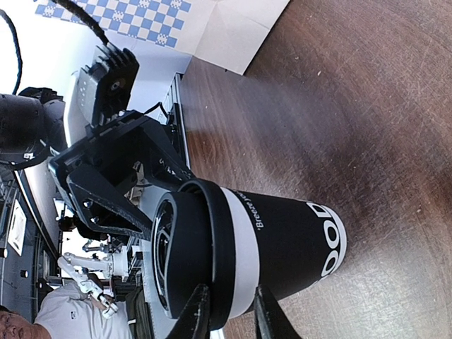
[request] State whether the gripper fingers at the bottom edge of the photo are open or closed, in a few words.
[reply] Open, with fingertips apart
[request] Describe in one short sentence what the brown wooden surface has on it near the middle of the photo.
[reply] A black and white cup is on the brown wooden surface.
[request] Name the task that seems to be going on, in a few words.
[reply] Handling a black and white cup
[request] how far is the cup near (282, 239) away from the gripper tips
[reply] About 40 mm.
